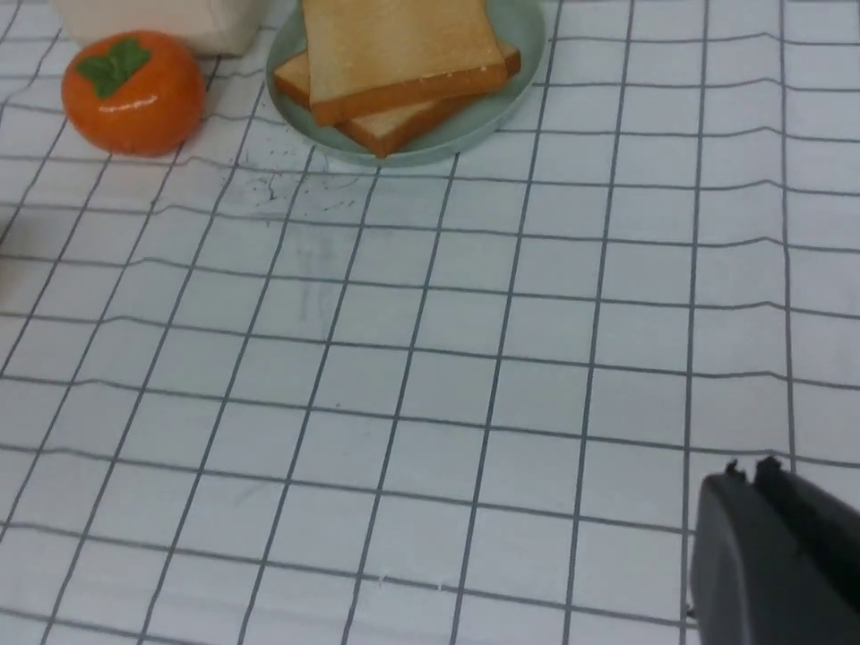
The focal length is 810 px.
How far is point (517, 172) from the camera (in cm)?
48.7
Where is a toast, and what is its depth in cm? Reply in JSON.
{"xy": [403, 52], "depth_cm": 49.1}
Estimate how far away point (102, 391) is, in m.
0.46
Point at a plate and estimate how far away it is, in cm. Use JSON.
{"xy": [519, 30], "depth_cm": 53.6}
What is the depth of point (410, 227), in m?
0.48
